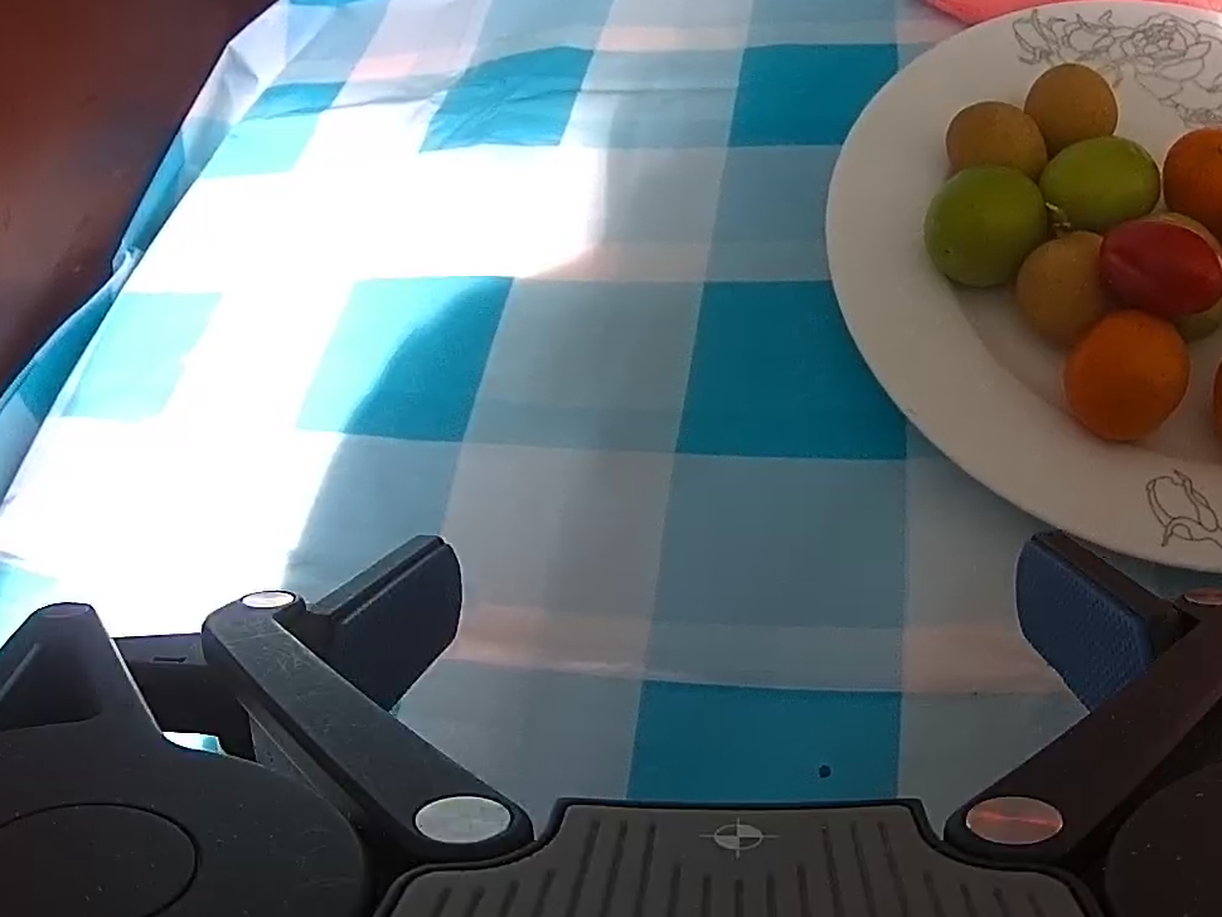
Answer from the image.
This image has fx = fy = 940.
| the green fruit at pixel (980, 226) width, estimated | 2.8 cm |
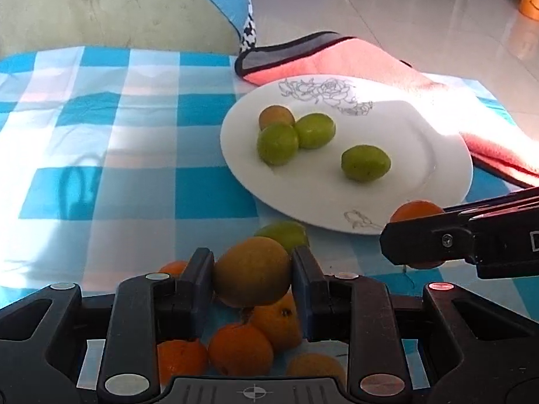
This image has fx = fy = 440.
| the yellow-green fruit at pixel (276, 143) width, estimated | 3.1 cm |
